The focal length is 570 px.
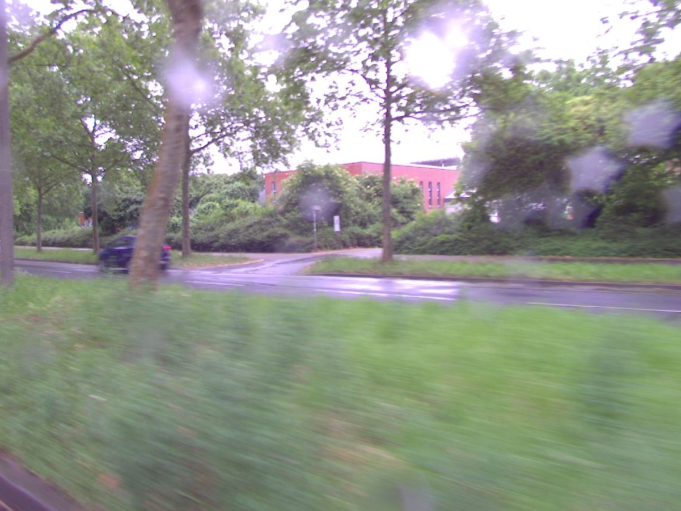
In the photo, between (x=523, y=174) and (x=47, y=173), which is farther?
(x=47, y=173)

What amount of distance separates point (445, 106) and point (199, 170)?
1726cm

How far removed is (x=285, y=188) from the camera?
40609mm

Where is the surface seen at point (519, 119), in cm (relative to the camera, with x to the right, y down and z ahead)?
(728, -543, 2351)

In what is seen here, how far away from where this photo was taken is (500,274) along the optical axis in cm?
1721

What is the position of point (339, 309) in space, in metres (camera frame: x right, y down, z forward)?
(-0.03, 0.66, 7.20)

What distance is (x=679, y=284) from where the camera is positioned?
14440 mm

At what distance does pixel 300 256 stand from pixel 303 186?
22.7 ft

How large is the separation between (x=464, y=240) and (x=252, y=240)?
45.2ft

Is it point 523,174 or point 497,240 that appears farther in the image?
point 523,174

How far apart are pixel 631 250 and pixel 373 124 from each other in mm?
11450

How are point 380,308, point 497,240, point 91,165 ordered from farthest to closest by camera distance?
point 91,165 > point 497,240 > point 380,308

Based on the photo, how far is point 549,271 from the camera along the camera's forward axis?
16.6m

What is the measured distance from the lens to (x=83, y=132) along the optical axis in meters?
33.4

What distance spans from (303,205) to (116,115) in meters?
12.0

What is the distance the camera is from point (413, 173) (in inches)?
1946

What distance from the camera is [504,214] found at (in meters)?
32.4

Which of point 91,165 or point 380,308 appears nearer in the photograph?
point 380,308

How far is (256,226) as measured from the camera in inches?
1406

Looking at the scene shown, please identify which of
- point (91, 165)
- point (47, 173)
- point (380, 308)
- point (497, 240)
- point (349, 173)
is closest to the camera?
point (380, 308)

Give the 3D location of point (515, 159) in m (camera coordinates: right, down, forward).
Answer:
(7.93, -4.27, 26.36)

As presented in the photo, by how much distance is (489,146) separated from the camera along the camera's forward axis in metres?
24.7

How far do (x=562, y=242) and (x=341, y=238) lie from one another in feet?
43.4
